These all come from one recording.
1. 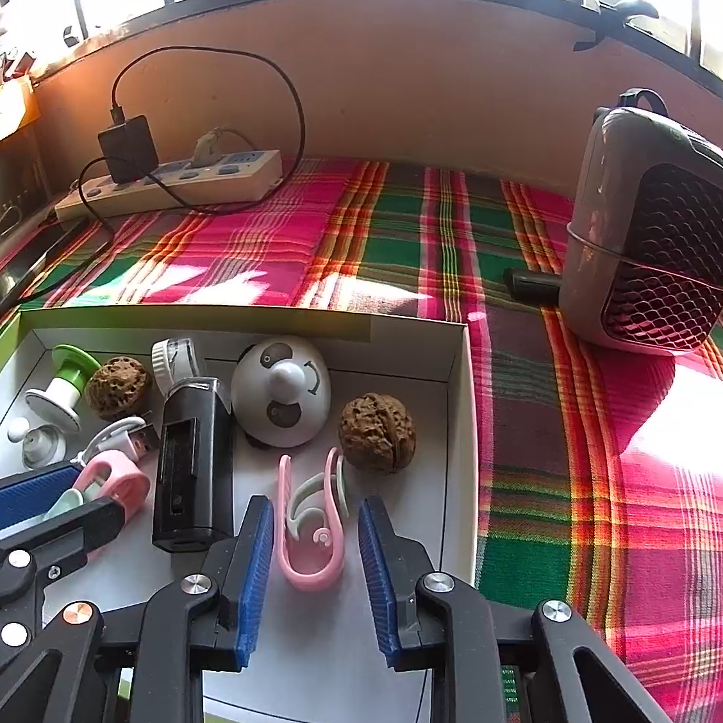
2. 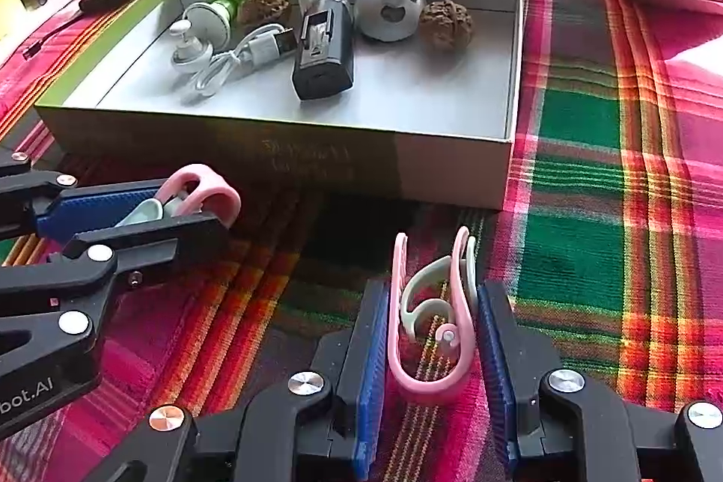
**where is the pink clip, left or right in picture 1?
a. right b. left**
b. left

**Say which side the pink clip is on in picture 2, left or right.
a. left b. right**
a. left

